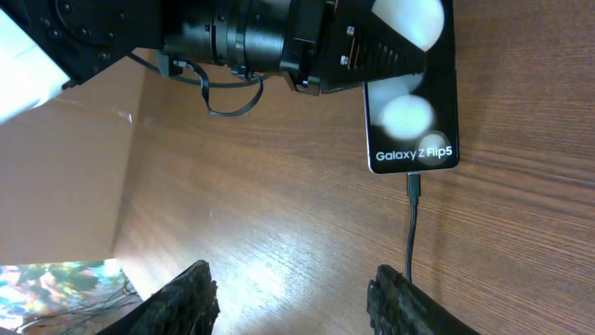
1. Is the gripper to the left of the phone at <412, 108> in the image? Return a boolean.
true
2. If the end effector travels 6.8 centimetres straight along where it's pointed, does it stop short of the phone at <412, 108>? Return a boolean.
true
3. In the tool frame, what's the up/down move from the current aim to the phone at <412, 108>?
up 1.5 centimetres
